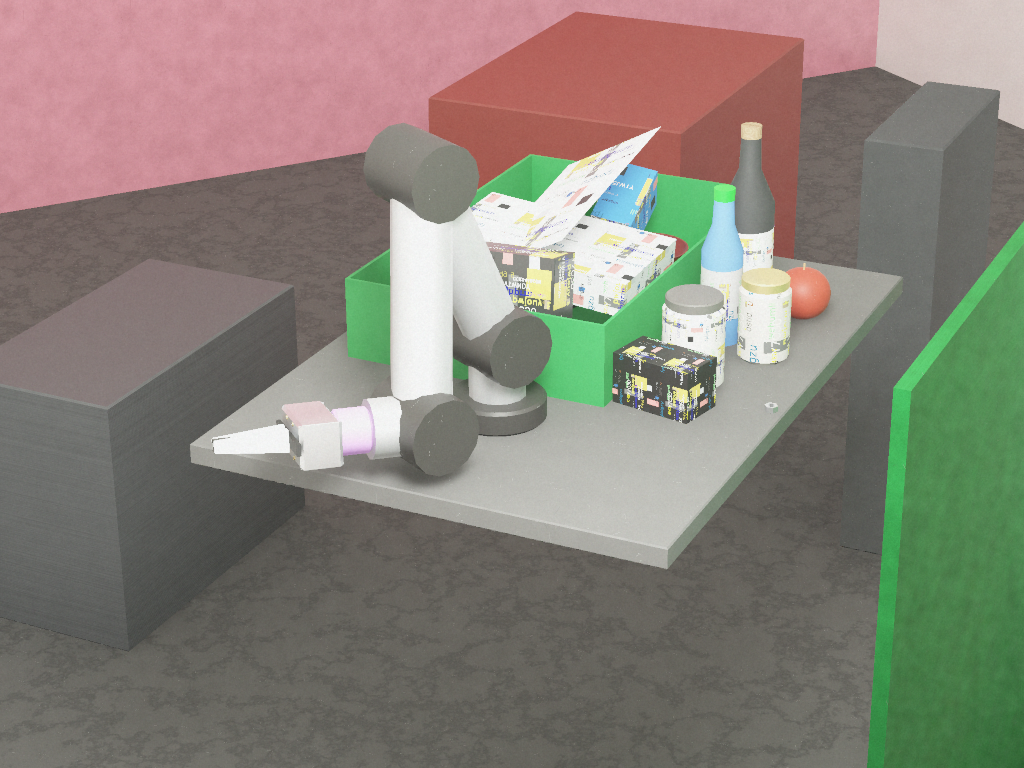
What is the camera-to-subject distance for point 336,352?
3.223 meters

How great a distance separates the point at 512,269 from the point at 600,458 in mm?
368

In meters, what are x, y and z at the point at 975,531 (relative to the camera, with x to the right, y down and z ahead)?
(0.599, 0.191, 2.903)

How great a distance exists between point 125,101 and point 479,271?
3.787m

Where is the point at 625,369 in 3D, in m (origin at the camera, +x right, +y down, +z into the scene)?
(0.153, -0.020, 3.030)

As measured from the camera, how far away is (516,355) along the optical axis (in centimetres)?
293.3

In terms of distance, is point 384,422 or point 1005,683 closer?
point 384,422

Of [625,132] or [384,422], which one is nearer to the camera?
[384,422]

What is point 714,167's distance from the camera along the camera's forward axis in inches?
188.81

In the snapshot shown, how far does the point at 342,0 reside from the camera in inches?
261.45

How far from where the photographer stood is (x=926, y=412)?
2.537 m

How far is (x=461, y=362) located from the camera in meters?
3.001

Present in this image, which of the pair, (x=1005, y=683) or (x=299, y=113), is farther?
(x=299, y=113)

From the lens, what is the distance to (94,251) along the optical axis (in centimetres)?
611.2

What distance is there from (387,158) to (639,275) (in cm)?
56.7

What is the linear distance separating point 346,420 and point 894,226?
1764 mm

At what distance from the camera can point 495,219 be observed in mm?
3347

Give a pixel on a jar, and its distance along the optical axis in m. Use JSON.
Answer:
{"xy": [764, 316], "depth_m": 3.133}

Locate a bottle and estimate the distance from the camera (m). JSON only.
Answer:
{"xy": [724, 257], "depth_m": 3.175}
